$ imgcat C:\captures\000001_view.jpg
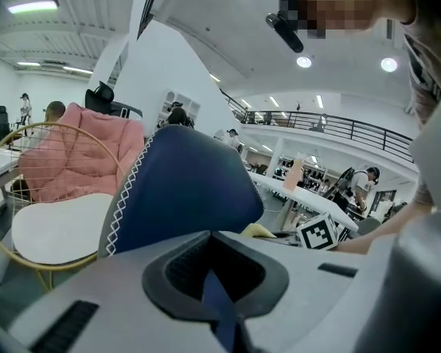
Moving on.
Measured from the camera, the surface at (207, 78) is 2.89 metres away.
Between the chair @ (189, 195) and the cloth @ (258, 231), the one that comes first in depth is the chair.
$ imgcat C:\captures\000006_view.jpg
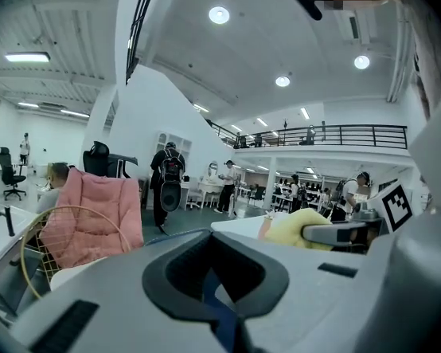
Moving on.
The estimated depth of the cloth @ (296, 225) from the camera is 0.18 metres.
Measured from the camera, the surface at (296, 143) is 5.26 metres away.
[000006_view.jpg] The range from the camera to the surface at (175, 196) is 1.79 metres.
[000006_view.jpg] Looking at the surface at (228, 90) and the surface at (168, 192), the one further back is the surface at (228, 90).
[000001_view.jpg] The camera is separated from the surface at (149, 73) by 1.88 metres.
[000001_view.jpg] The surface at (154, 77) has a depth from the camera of 2.00 metres.
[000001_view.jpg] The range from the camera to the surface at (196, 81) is 2.71 metres.
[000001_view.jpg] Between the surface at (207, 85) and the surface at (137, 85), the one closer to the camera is the surface at (137, 85).
